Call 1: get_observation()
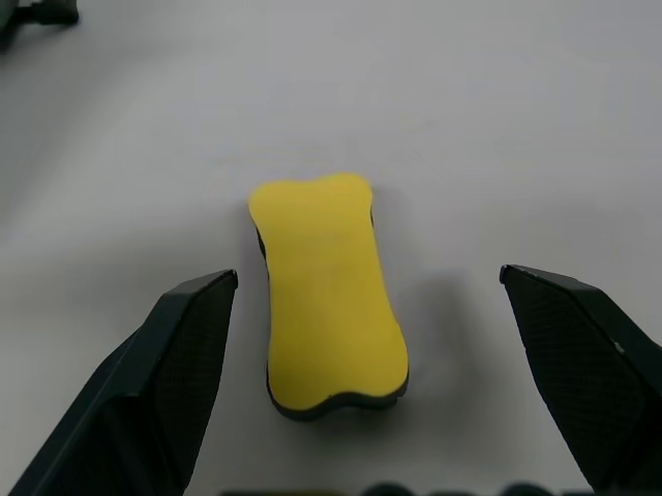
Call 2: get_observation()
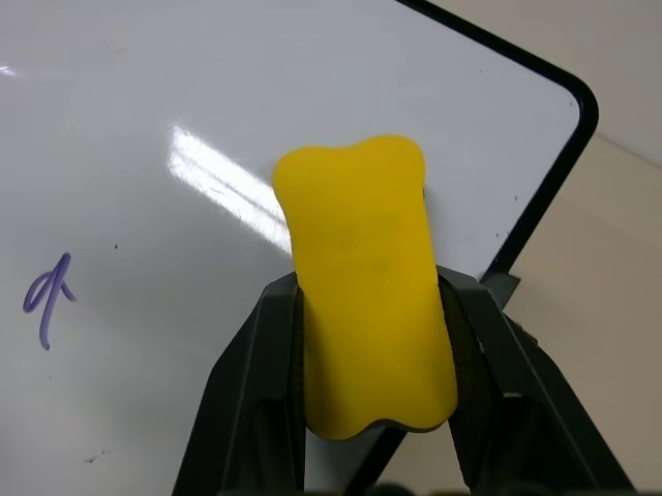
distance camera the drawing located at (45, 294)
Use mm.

118 mm

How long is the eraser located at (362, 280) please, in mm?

63 mm

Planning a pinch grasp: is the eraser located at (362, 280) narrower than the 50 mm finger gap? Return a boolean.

true

